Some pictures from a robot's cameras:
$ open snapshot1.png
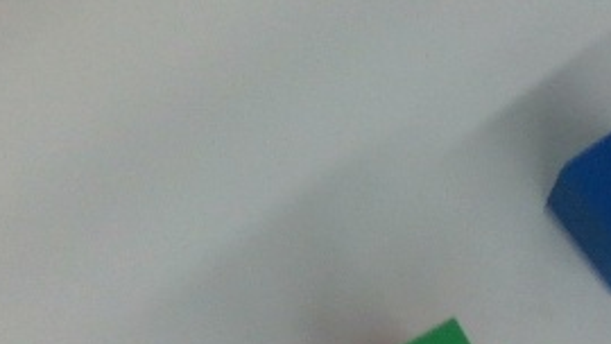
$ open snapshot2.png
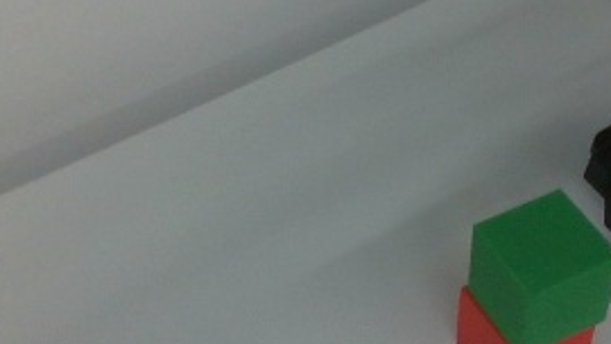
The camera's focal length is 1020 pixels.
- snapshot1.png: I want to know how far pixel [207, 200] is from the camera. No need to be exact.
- 48 centimetres
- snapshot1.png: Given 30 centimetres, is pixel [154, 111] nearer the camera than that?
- No
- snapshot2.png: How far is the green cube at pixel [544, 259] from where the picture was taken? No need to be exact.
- 45 centimetres
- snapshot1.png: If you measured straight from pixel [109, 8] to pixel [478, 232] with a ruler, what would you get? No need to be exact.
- 22 centimetres
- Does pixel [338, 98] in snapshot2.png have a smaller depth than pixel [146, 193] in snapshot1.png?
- No
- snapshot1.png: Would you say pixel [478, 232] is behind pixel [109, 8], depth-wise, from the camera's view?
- No
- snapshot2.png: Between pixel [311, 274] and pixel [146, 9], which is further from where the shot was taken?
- Pixel [146, 9]
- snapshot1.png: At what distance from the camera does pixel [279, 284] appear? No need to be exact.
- 46 centimetres
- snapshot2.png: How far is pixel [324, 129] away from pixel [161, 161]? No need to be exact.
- 11 centimetres
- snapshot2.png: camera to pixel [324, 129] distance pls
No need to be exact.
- 67 centimetres
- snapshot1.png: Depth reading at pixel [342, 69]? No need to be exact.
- 50 centimetres
